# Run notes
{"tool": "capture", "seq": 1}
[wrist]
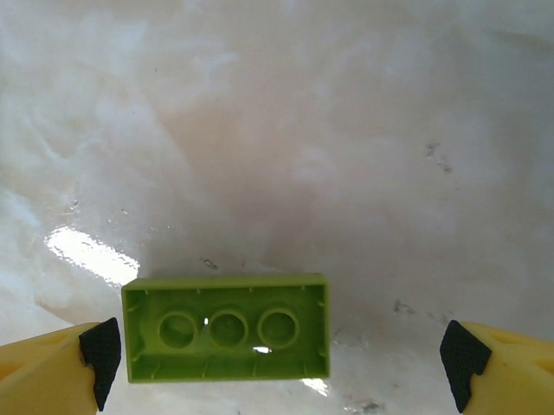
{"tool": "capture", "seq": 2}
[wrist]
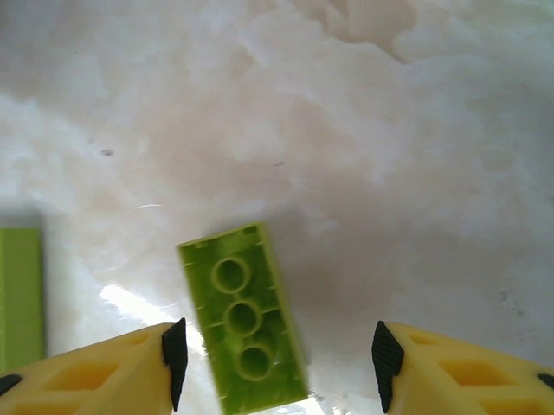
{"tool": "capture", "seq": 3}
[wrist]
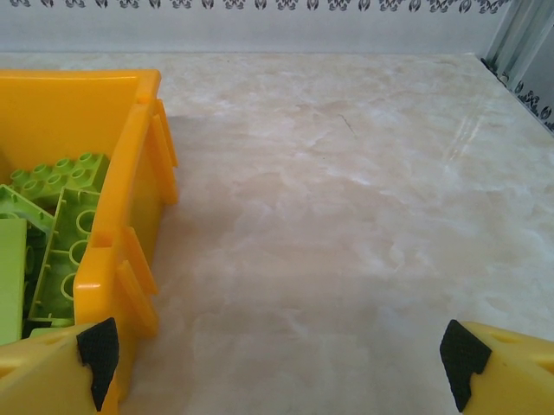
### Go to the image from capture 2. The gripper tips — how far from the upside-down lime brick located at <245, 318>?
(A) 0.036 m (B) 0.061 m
(A)

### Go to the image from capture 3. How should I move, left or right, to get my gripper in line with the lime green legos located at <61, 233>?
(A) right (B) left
(B)

